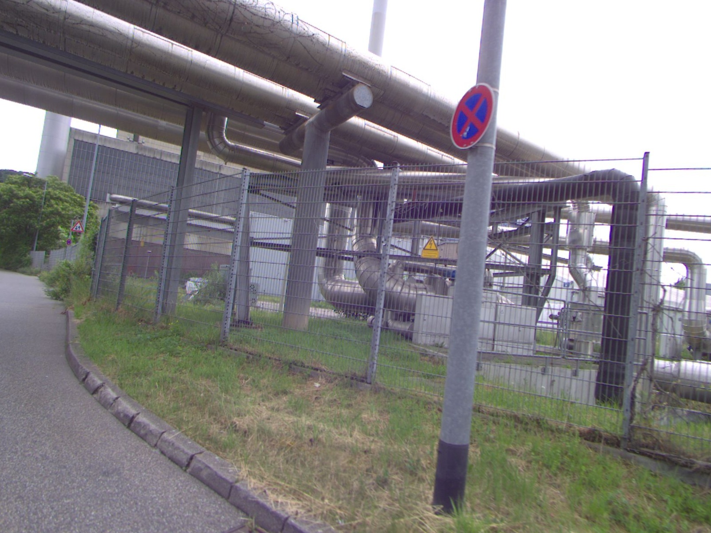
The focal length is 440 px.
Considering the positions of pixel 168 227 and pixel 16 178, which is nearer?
pixel 168 227

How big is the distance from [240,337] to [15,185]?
219ft

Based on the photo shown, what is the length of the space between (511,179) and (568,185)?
554 millimetres

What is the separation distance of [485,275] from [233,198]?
15.4ft

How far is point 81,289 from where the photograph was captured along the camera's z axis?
12.3m

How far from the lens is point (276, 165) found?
1122 cm

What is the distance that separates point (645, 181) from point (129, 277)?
948cm

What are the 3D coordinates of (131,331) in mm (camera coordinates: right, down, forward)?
(-3874, 1092, 7735)

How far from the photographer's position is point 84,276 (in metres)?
13.3

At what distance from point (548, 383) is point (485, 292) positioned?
20.3ft

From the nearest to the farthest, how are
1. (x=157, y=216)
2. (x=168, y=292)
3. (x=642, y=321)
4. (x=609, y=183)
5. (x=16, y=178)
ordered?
(x=642, y=321) < (x=609, y=183) < (x=157, y=216) < (x=168, y=292) < (x=16, y=178)

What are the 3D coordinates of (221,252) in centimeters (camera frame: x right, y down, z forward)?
(-202, -20, 670)

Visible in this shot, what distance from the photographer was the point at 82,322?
909cm

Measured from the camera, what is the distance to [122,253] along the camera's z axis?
10.4m

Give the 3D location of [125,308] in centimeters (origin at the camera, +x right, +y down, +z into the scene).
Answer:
(-495, 89, 964)

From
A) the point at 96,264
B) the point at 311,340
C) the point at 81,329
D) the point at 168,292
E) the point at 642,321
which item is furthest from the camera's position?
the point at 96,264

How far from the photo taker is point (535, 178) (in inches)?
170

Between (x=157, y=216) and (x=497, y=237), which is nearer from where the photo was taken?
(x=497, y=237)

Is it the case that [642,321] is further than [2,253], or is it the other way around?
[2,253]

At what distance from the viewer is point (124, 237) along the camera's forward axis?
10.4m

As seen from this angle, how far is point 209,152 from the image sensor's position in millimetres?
12874

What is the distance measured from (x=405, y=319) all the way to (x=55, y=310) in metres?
10.2

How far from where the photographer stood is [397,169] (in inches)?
201
